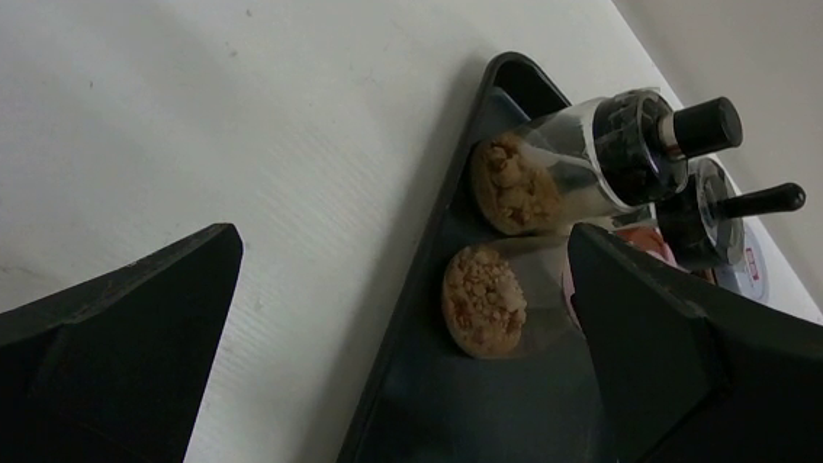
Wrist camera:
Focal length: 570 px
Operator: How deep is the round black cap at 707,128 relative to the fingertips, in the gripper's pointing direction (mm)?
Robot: 98 mm
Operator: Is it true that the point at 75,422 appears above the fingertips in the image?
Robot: no
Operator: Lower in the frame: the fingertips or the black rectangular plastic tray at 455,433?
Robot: the black rectangular plastic tray at 455,433
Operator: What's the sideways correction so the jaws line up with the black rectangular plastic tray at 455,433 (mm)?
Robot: right 22 mm
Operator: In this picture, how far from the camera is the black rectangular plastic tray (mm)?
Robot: 285 mm
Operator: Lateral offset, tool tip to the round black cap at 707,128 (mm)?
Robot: right 137 mm
